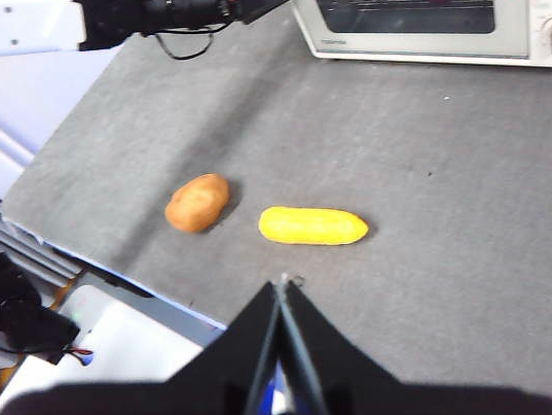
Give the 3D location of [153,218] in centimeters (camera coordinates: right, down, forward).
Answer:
(-18.4, 1.7, 70.0)

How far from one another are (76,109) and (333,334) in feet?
3.26

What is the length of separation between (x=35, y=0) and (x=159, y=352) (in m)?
0.41

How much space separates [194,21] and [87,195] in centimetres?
38.2

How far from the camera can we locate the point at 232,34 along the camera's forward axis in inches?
34.20

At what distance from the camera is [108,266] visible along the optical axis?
689 millimetres

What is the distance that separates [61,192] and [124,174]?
14.0 cm

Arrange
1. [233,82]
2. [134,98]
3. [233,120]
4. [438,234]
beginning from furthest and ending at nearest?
[134,98] > [233,82] > [233,120] > [438,234]

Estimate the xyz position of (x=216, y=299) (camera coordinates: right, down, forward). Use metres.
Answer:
(-0.074, 0.114, 0.579)

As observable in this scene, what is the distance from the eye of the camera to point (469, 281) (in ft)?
1.51

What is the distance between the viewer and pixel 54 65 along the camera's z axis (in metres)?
1.49

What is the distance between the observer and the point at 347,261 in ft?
1.74

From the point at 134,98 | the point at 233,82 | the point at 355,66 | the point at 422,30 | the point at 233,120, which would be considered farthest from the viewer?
the point at 134,98

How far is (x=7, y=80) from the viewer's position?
141.2cm

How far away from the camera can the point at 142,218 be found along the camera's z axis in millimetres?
711

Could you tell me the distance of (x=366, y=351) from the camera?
471 millimetres

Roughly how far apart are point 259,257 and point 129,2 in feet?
1.09

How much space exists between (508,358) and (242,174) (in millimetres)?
407

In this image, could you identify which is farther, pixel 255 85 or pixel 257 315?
pixel 255 85

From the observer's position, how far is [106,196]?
776 millimetres

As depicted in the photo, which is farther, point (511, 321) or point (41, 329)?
point (41, 329)

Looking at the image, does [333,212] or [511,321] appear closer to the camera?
[511,321]

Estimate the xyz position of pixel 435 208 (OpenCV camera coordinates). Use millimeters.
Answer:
(178, 1, 516)
